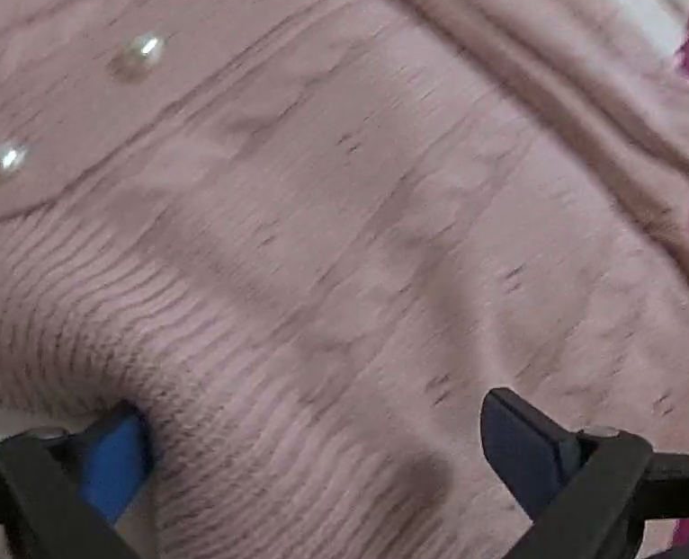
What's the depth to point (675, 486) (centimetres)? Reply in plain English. Seen from the camera, point (675, 486) lies at a depth of 8.3 cm.
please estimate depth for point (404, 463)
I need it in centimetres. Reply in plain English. From the viewpoint of this photo, point (404, 463) is 17.2 cm away.
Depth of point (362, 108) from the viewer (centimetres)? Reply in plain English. Relative to the camera, point (362, 108) sits at a depth of 22.5 cm.
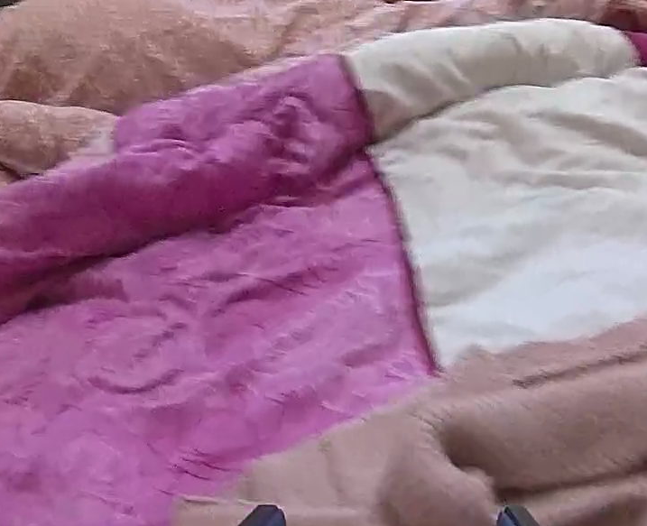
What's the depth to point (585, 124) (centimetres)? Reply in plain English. Seen from the camera, point (585, 124) lies at a depth of 53.2 cm.
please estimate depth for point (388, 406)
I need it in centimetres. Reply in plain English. From the viewpoint of this photo, point (388, 406) is 33.7 cm away.
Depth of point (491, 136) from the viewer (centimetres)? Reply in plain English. Relative to the camera, point (491, 136) sits at a depth of 56.6 cm.
